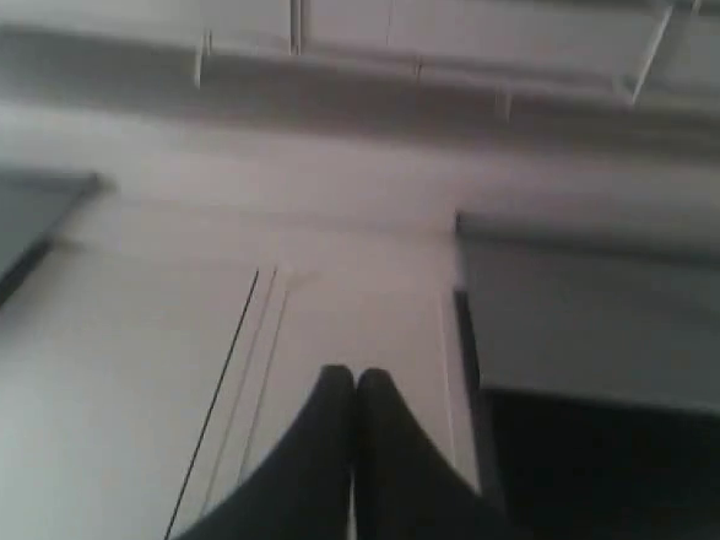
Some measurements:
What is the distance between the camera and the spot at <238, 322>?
About 76.6 cm.

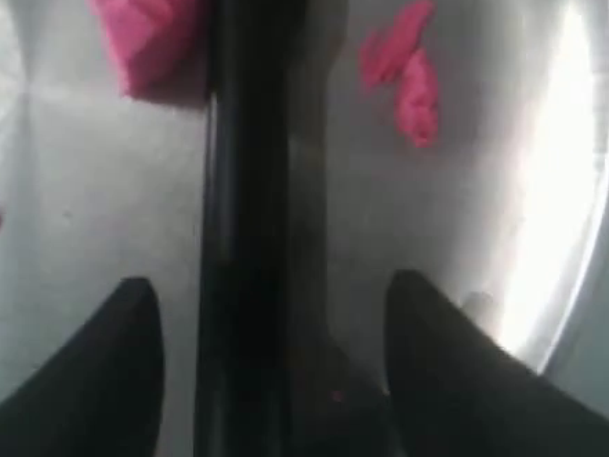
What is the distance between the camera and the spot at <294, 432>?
About 15.9 cm.

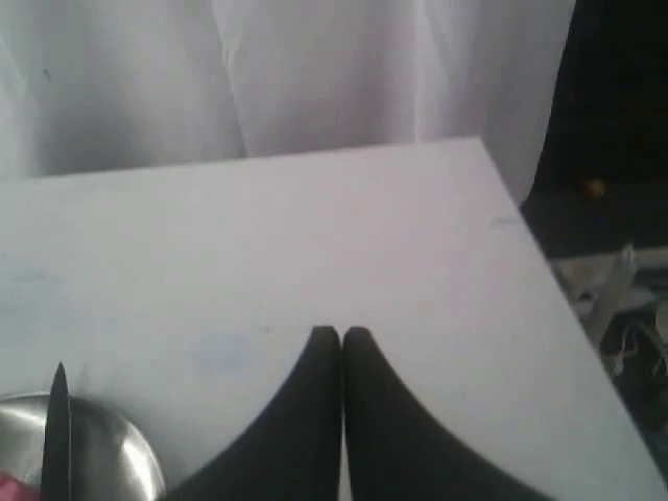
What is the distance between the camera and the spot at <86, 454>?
About 38.4 cm.

